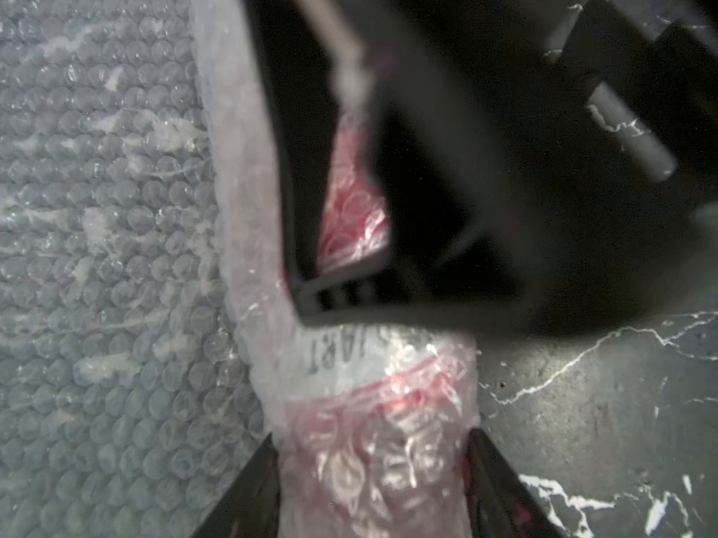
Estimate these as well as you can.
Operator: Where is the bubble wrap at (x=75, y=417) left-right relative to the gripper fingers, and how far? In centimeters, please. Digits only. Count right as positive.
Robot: -12.0
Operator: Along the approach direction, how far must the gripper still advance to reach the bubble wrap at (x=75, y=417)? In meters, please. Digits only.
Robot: 0.035
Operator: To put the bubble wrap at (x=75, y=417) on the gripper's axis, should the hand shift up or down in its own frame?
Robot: down
